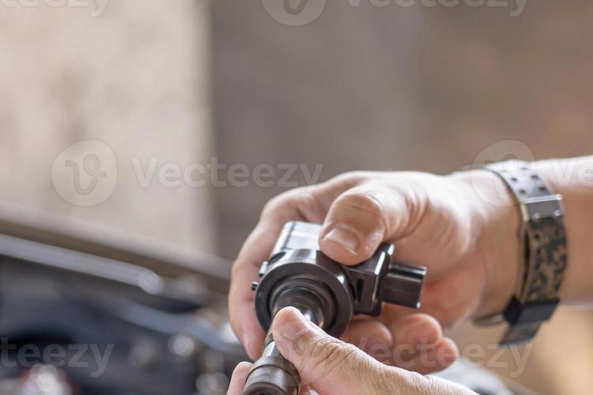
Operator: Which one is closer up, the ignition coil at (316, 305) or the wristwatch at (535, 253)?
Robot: ignition coil
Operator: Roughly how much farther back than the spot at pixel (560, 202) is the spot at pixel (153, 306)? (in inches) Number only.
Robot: 7.9
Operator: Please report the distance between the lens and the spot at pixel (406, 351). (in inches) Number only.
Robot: 23.7
